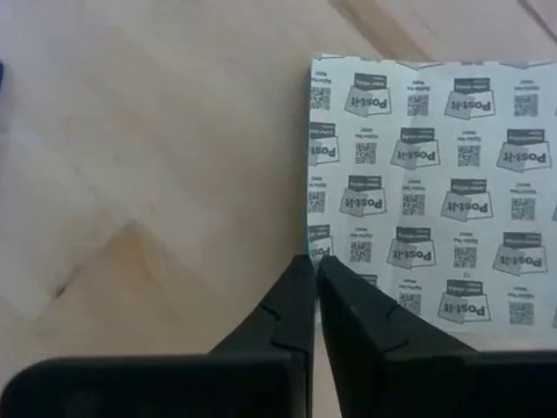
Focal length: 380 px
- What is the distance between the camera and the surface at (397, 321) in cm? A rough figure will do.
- 7 cm.
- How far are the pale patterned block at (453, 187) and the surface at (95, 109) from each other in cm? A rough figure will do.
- 11 cm.
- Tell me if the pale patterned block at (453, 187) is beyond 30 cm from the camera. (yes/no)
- No.
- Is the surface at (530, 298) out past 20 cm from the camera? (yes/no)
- No.
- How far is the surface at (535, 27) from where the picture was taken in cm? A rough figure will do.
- 12 cm.
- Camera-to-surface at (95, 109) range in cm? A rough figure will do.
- 11 cm.
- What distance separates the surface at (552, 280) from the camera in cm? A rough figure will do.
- 11 cm.
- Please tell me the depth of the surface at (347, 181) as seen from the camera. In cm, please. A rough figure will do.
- 11 cm.
